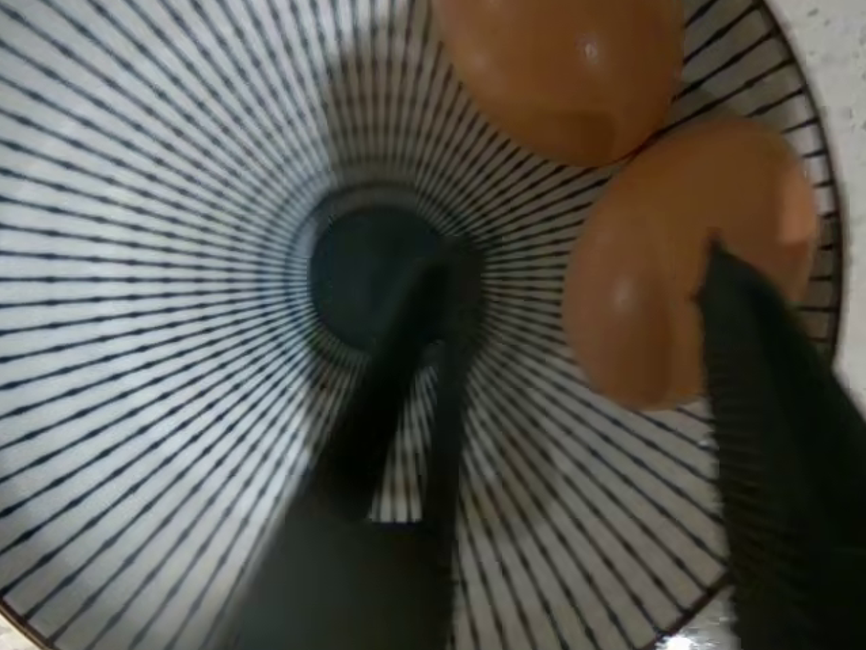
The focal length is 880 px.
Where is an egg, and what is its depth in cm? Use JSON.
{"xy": [619, 307], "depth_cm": 14.6}
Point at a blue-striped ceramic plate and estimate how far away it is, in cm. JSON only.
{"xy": [167, 90], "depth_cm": 17.3}
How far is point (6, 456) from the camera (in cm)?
16.2
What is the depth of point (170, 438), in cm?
17.2
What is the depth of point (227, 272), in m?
0.177
